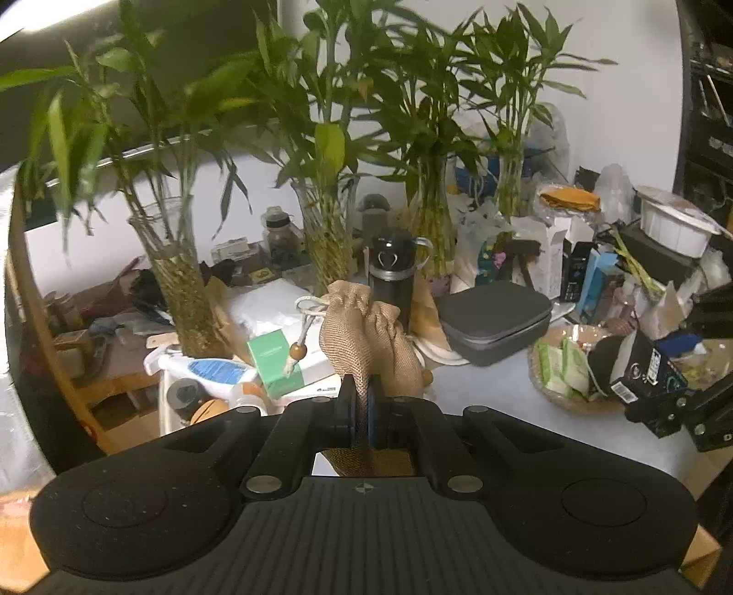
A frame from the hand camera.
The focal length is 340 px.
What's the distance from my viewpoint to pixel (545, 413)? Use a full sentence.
The distance from the camera to pixel (545, 413) is 46.0 centimetres.
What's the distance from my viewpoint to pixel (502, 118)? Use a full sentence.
The distance from the camera to pixel (502, 118) is 65.1 centimetres.
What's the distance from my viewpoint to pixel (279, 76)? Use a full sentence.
The distance from the camera to pixel (279, 76) is 38.3 centimetres.
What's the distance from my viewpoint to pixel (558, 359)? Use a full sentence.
The distance from the camera to pixel (558, 359) is 51.4 centimetres.
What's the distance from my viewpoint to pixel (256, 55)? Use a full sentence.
The distance from the camera to pixel (256, 55) is 35.4 centimetres.
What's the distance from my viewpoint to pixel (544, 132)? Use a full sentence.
The distance from the camera to pixel (544, 132) is 111.1 centimetres.
